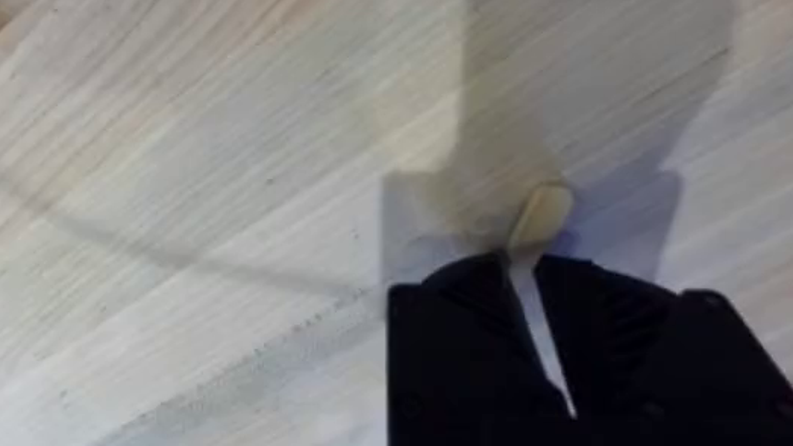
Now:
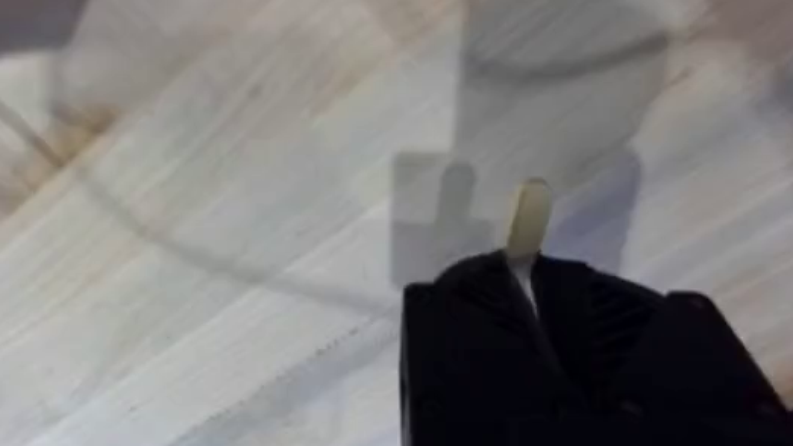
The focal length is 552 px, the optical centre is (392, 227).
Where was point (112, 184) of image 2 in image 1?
[10, 110]
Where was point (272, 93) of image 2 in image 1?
out of view
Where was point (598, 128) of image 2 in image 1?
[672, 50]
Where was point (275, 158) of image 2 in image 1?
[235, 79]
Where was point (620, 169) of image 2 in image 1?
[693, 107]
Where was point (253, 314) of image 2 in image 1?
[212, 284]
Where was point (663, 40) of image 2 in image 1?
out of view
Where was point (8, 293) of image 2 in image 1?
out of view
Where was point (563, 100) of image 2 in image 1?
[632, 10]
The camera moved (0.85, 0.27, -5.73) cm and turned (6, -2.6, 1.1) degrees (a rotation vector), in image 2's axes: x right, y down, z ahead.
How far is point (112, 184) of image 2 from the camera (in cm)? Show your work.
Same point in image 1: (10, 110)
Lens distortion: small
With the camera's turn undone = (10, 110) rotated by (-6, 2.6, -1.1) degrees = (50, 179)
Parallax in x = 50 - 112 = -62 px
Pixels from centre = 50 - 392 = -342 px
Depth = (focal length * move right - pixels from centre * move ahead) / parallax = (552 * 0.85 - (-342) * (-5.73)) / (-62) = (469.2 - 1959.66) / (-62) = -1490.46 / (-62) = 24.0 cm
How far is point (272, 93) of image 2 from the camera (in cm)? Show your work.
Same point in image 1: out of view, so can't triangulate
Depth by eye ≈ 22.3 cm
